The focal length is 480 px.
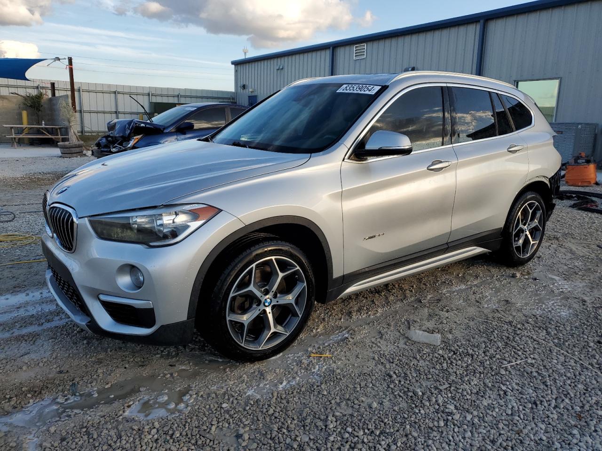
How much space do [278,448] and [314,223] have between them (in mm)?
1321

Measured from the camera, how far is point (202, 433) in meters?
2.38

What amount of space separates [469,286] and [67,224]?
337 cm

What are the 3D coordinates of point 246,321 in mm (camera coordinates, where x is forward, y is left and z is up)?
(2857, 324, -574)

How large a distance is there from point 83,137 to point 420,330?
23286 millimetres

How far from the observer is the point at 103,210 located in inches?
104

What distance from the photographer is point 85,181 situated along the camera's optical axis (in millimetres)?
3107

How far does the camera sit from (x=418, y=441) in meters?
2.34

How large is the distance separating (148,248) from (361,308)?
1.94 meters

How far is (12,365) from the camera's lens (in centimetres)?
293

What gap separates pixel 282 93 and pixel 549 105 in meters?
12.7

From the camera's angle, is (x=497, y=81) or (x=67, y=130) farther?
(x=67, y=130)

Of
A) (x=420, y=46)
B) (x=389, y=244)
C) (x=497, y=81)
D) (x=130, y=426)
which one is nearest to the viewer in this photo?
(x=130, y=426)

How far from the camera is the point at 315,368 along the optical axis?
2.98 metres

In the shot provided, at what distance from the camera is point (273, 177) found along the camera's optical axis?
9.55 ft

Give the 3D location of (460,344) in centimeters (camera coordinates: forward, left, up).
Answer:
(329, -110, -82)

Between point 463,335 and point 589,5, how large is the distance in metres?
13.3

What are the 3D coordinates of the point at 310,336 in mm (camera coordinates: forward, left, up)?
(3406, -65, -788)

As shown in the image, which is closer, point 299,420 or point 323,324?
point 299,420

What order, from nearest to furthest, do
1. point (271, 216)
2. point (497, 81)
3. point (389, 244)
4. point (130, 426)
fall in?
1. point (130, 426)
2. point (271, 216)
3. point (389, 244)
4. point (497, 81)

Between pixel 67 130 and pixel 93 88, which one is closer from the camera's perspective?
pixel 67 130

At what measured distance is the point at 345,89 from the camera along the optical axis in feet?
12.3

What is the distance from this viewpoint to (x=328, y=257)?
3.14 meters
